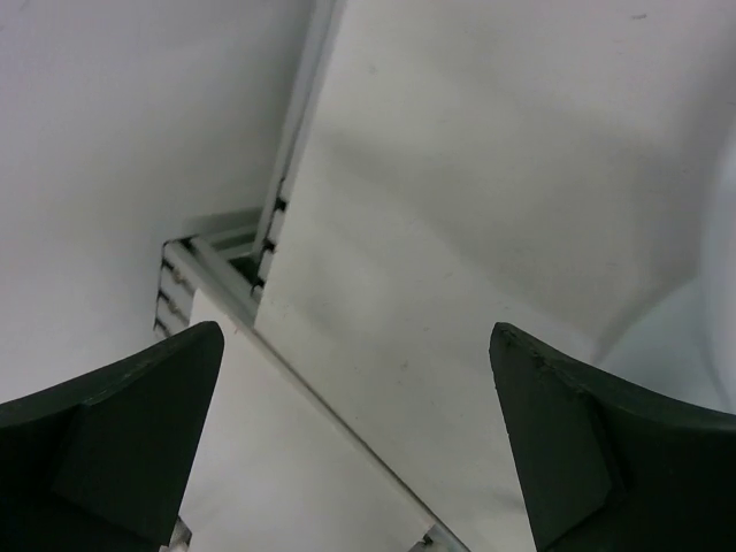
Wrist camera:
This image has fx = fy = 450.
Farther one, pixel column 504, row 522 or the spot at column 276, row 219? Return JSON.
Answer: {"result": "spot at column 276, row 219"}
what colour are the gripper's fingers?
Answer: black
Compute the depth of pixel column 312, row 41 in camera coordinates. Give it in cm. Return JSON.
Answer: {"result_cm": 22.0}
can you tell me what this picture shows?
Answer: two dark gripper fingers are open over a plain pale surface with a straight edge, next to a pale wall, with a whitish curved object partly in view on the right.
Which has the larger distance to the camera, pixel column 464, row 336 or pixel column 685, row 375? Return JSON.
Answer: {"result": "pixel column 464, row 336"}
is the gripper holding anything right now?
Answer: no, nothing between its fingers
